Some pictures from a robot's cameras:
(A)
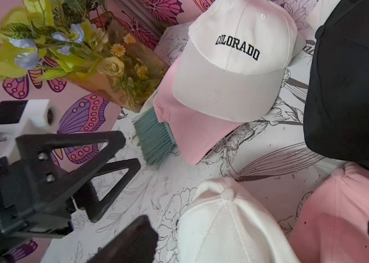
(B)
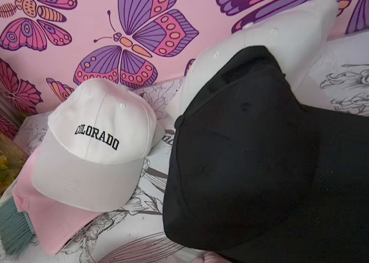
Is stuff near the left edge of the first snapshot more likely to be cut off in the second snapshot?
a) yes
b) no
a)
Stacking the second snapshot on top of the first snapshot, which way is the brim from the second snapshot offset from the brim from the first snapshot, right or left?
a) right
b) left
b)
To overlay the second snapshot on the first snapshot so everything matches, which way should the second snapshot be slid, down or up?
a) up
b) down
a)
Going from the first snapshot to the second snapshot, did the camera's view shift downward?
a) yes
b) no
b)
